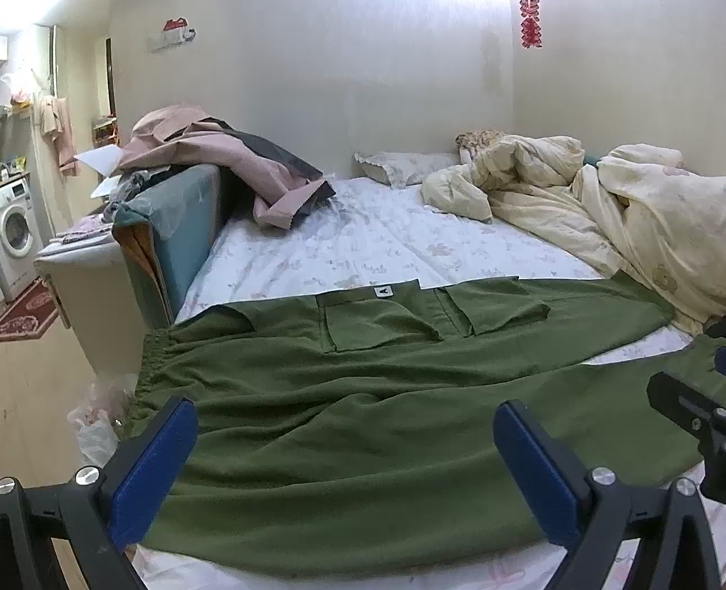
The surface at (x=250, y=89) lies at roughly 1364 mm from the camera.
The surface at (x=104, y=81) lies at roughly 2286 mm from the camera.
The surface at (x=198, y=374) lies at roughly 404 mm from the camera.
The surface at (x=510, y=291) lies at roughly 612 mm from the camera.
